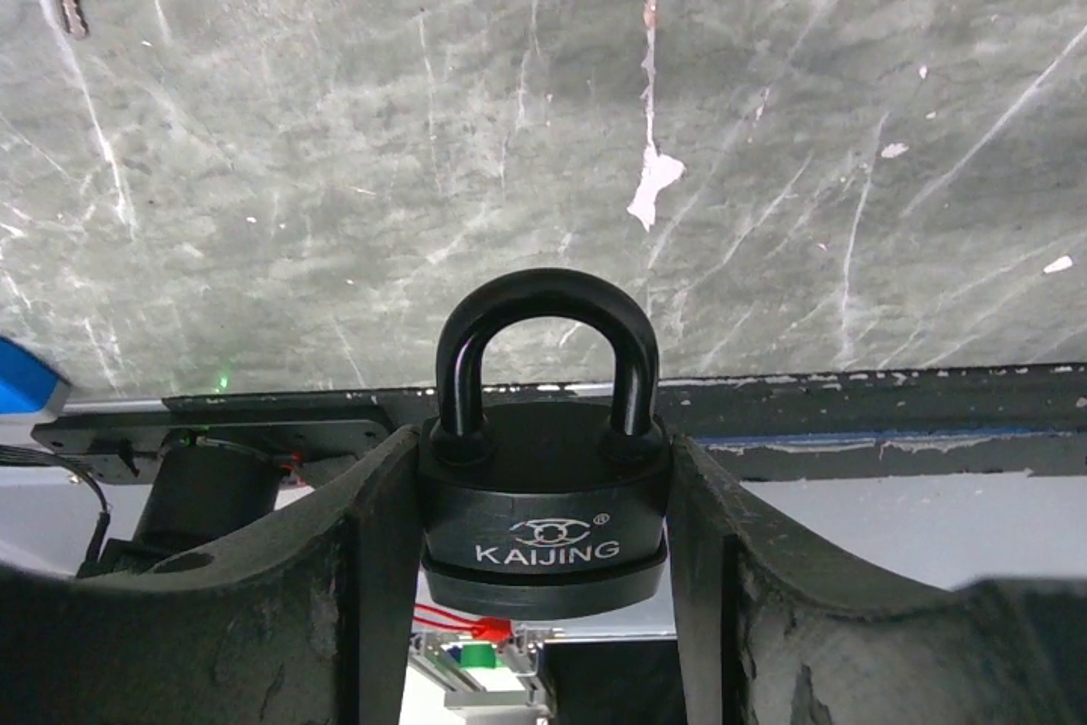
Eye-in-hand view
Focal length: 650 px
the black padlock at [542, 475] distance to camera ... 12 centimetres
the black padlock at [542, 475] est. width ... 5 centimetres
